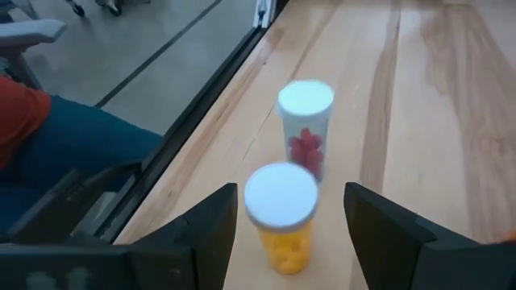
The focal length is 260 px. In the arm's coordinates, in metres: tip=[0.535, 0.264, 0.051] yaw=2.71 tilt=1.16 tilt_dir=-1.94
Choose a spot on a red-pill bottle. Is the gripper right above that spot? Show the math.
Red-pill bottle: pixel (305, 128)
Spot straight below the gripper: (284, 190)
Error right in the picture ~ 0.013 m
Error up in the picture ~ 0.028 m
Picture right, in the arm's axes = (cos(yaw), sin(yaw)) = (cos(2.71), sin(2.71)) = (-0.908, 0.418)
Picture up, in the arm's axes = (-sin(yaw), cos(yaw)) = (-0.418, -0.908)
Move = error right * picture right + error up * picture up = 0.013 * (-0.908, 0.418) + 0.028 * (-0.418, -0.908) = (-0.024, -0.020) m
Goal = tip + move = (0.535, 0.264) + (-0.024, -0.020) = (0.511, 0.244) m
Length of the move = sqrt((-0.024)**2 + (-0.020)**2) = 0.031 m
Lined up (within 0.02 m)? 0.031 >= 0.02, so no
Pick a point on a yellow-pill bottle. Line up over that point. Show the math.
Yellow-pill bottle: pixel (280, 217)
Spot straight below the gripper: (284, 190)
Error right in the picture ~ -0.002 m
Error up in the picture ~ -0.021 m
Picture right, in the arm's axes = (cos(yaw), sin(yaw)) = (cos(2.71), sin(2.71)) = (-0.908, 0.418)
Picture up, in the arm's axes = (-sin(yaw), cos(yaw)) = (-0.418, -0.908)
Move = error right * picture right + error up * picture up = -0.002 * (-0.908, 0.418) + (-0.021) * (-0.418, -0.908) = (0.011, 0.018) m
Goal = tip + move = (0.535, 0.264) + (0.011, 0.018) = (0.546, 0.282) m
Length of the move = sqrt(0.011**2 + 0.018**2) = 0.021 m
Already lined up (within 0.02 m)? 0.021 >= 0.02, so no
